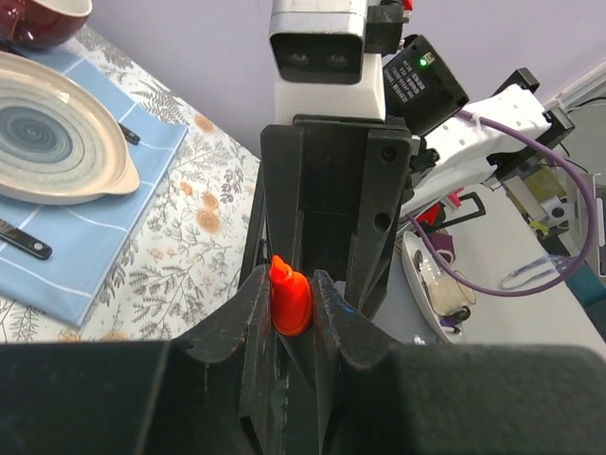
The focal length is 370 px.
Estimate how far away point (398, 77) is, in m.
0.244
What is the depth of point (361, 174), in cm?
19.4
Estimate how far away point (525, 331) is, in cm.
224.5
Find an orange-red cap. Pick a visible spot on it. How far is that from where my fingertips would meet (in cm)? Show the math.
Where the fingertips would meet: pixel (292, 276), depth ≈ 14.9 cm
Orange-red cap: pixel (291, 291), depth ≈ 13.1 cm
Ahead = object depth - fingertip depth = 13.1 - 14.9 = -1.8 cm
Right of the fingertips ≈ 0.0 cm
Down from the fingertips ≈ 0.3 cm
Straight-line distance = sqrt(ahead^2 + right^2 + down^2) = sqrt((-1.8)^2 + 0.0^2 + 0.3^2) = 1.8 cm
